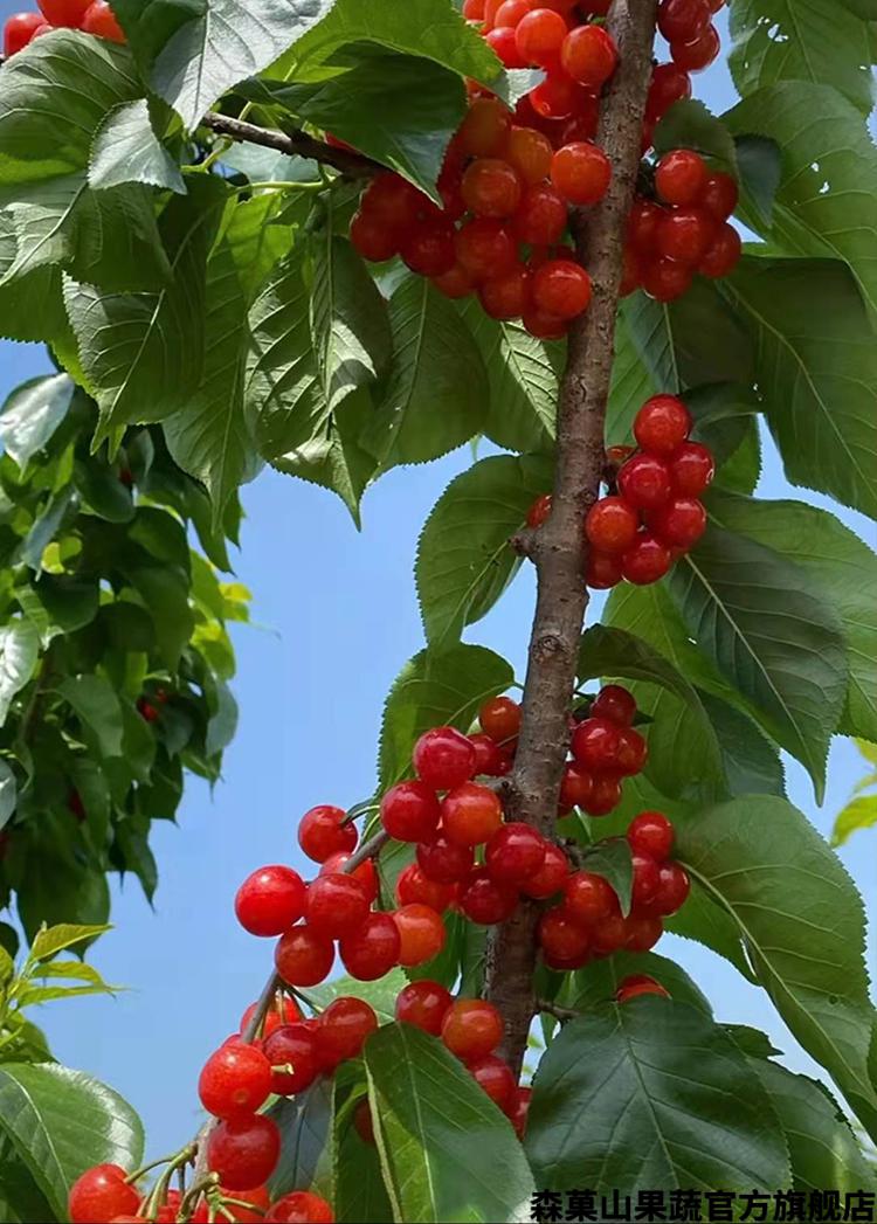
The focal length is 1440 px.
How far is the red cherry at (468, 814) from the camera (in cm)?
47.5
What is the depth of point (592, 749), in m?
0.532
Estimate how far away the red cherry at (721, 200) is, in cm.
59.4
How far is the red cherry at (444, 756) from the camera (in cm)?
49.5
